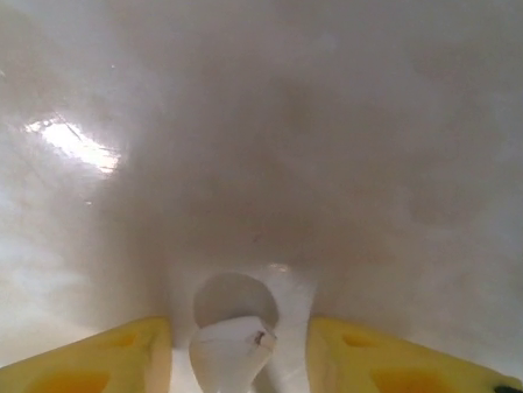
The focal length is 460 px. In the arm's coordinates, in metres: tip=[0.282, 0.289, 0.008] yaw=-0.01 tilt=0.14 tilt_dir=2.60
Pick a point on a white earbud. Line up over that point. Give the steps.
White earbud: at (231, 350)
Spot straight below the gripper: (241, 339)
Gap right in the image ≈ -0.001 m
Gap up in the image ≈ 0.005 m (measured parallel to the ground, though from here the point appears below the landing spot)
Image right, in the arm's axes = (cos(yaw), sin(yaw)) = (cos(-0.01), sin(-0.01)) = (1.000, -0.010)
Image up, in the arm's axes = (-sin(yaw), cos(yaw)) = (0.010, 1.000)
Move = gap right × image right + gap up × image up = -0.001 × (1.000, -0.010) + 0.005 × (0.010, 1.000) = (-0.001, 0.005) m
New position = tip + move = (0.282, 0.289) + (-0.001, 0.005) = (0.281, 0.294) m
Length of the move = √((-0.001)² + 0.005²) = 0.005 m
Already lined up (within 0.02 m)? 0.005 < 0.02, so yes
